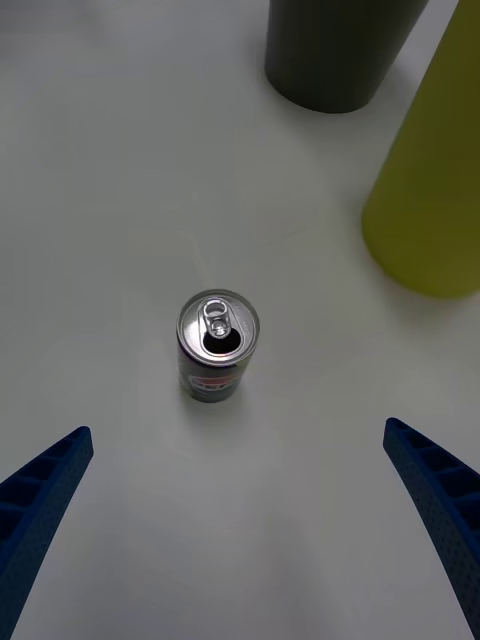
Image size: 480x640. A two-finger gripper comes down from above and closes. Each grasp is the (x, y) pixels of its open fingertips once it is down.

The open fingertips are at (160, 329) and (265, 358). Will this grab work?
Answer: Yes

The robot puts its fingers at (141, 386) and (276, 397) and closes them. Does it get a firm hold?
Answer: No

